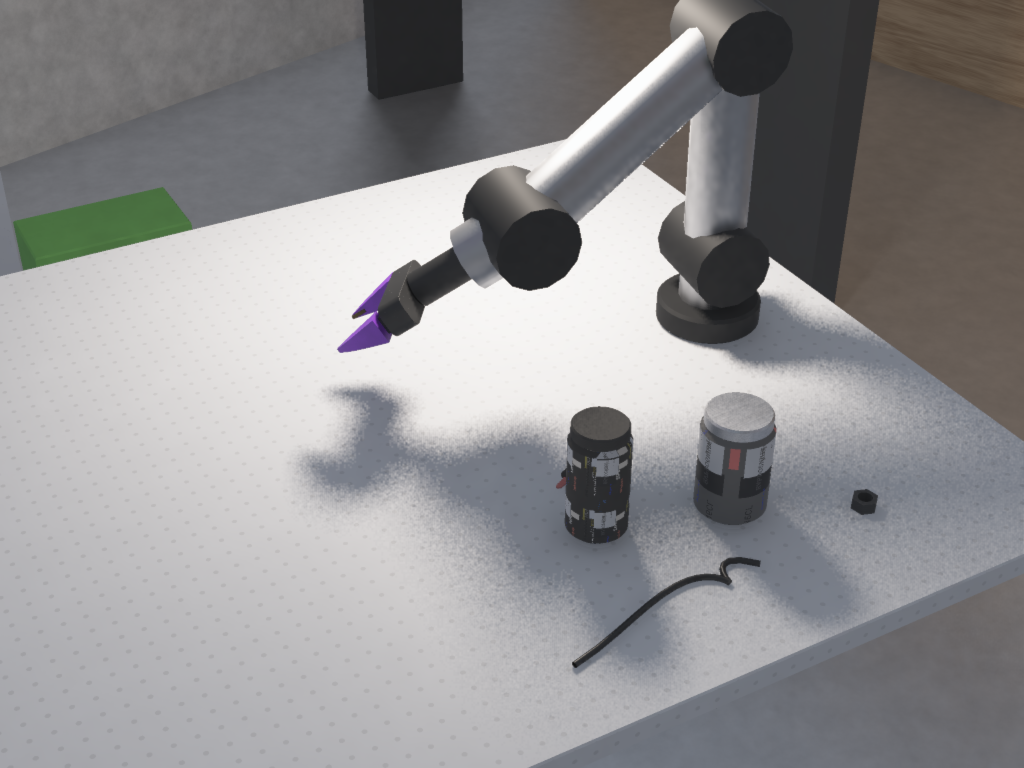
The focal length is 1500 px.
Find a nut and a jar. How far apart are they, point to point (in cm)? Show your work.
Nut: pixel (864, 501), depth: about 162.4 cm
Jar: pixel (598, 474), depth: about 150.7 cm
Gap in the image plane: about 29.7 cm
Depth gap = 162.4 - 150.7 = 11.7 cm
Total distance = sqrt(gap in the image plane^2 + depth gap^2) = sqrt(29.7^2 + 11.7^2) = 31.9 cm
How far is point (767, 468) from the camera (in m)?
1.561
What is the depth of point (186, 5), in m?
4.544
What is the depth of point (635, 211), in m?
2.166
